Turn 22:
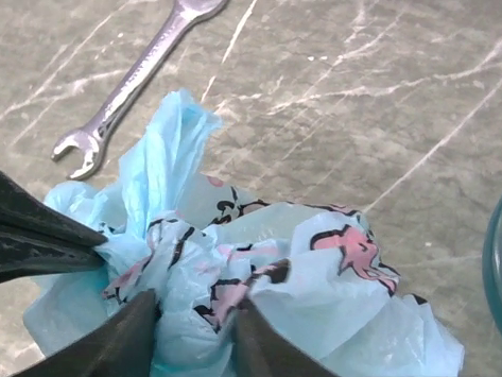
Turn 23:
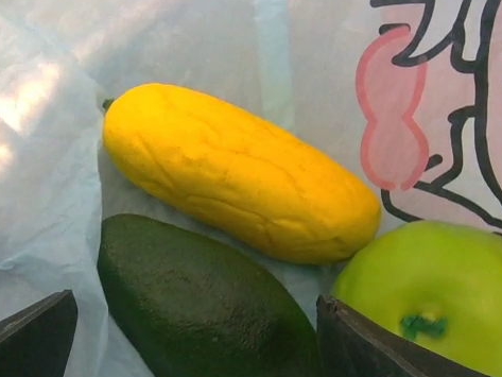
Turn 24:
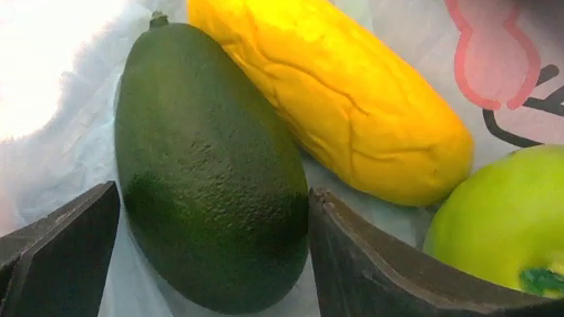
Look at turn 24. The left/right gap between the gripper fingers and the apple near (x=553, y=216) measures 0.089 meters right.
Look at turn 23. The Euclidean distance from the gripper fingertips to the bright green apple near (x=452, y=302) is 0.083 meters.
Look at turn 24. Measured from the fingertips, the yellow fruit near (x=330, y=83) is 0.050 meters away.
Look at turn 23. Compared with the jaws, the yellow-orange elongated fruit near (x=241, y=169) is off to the right.
